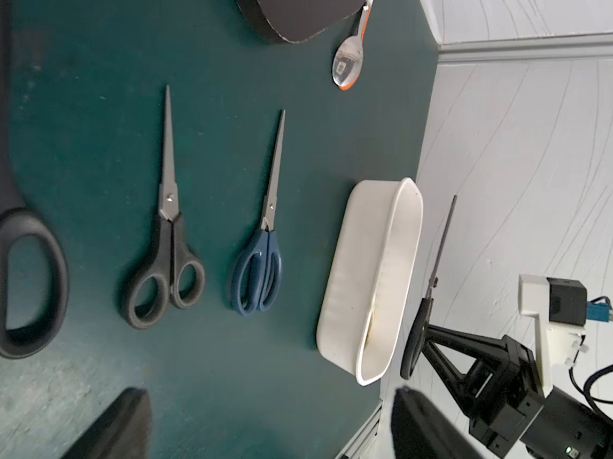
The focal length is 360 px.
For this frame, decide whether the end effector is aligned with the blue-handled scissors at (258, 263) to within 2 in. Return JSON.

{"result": false}

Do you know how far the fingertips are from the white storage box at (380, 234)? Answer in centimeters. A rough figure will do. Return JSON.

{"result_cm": 36}

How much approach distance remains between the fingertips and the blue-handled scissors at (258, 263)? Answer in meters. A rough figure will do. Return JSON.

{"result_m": 0.19}

